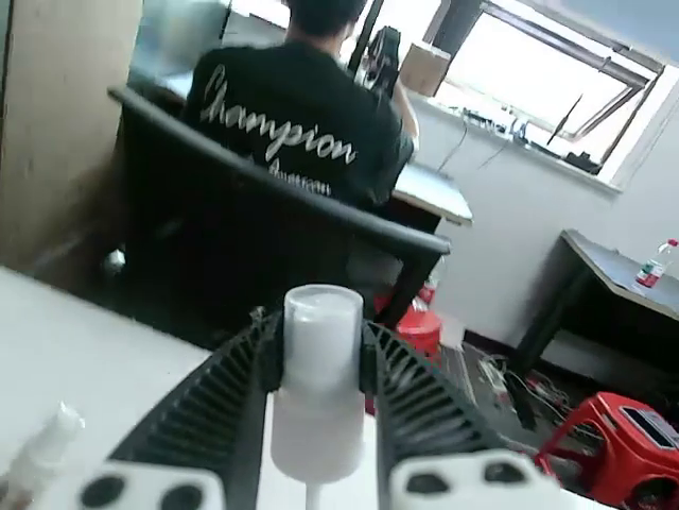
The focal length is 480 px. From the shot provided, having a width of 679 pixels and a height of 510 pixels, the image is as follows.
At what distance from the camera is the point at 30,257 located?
124.5 centimetres

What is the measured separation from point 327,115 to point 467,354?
65.10 inches

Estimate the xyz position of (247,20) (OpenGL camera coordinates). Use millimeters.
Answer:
(-444, 1022, -2094)

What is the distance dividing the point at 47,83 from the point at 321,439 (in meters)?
1.277

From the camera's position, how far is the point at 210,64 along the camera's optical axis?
884mm

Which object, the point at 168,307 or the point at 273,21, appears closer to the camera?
the point at 168,307

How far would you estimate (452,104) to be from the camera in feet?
6.989

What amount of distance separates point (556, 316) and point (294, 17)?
1771 mm

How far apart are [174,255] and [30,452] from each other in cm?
52.3

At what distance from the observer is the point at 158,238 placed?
754mm

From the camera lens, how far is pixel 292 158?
89.6 cm

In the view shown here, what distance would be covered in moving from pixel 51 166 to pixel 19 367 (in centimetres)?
93.7

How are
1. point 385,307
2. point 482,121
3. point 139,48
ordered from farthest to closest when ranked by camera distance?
point 482,121 → point 139,48 → point 385,307

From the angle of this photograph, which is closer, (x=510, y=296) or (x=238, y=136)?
(x=238, y=136)

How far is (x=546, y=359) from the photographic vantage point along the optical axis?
89.27 inches

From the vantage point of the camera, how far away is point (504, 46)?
2.033 metres

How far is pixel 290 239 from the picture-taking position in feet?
2.254

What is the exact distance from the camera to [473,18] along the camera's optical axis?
6.483ft

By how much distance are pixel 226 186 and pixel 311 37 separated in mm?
406

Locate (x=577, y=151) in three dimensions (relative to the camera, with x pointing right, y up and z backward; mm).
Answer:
(1008, 460, -2126)

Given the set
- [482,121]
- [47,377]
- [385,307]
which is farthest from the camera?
[482,121]

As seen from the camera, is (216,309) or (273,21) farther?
(273,21)

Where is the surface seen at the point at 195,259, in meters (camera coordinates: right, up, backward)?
(-0.244, -0.007, -0.758)
